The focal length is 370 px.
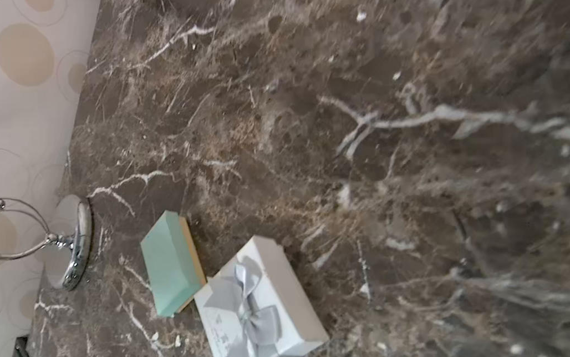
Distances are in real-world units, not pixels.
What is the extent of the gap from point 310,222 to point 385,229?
5.3 centimetres

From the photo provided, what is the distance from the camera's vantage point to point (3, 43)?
59.3cm

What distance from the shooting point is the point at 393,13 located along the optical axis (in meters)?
0.284

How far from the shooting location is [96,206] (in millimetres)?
508

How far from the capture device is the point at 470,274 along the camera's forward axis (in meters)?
0.219

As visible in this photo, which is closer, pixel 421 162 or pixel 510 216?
pixel 510 216

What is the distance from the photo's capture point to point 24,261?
0.623 metres

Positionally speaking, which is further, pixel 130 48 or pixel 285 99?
pixel 130 48

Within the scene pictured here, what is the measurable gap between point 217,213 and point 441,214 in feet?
0.598

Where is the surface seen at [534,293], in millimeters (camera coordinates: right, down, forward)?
(110, 51, 203)

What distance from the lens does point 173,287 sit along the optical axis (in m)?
0.315

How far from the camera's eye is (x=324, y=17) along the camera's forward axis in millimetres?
320

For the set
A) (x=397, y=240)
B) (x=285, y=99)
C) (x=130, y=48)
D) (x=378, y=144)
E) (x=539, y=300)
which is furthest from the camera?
(x=130, y=48)

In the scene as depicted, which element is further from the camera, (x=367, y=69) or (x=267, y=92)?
(x=267, y=92)

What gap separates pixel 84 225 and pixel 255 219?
0.328 meters

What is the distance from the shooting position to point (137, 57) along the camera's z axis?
522 mm

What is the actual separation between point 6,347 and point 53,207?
0.279 meters

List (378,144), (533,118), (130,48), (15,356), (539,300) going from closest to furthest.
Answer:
(539,300) < (533,118) < (378,144) < (130,48) < (15,356)

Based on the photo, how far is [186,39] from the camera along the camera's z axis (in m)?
0.445

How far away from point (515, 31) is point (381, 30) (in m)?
0.076

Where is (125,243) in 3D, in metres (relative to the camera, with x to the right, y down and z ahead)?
(-0.201, 0.076, 0.435)

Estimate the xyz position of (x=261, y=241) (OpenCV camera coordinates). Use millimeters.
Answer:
(-18, 42, 270)

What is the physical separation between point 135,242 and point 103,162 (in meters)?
0.170
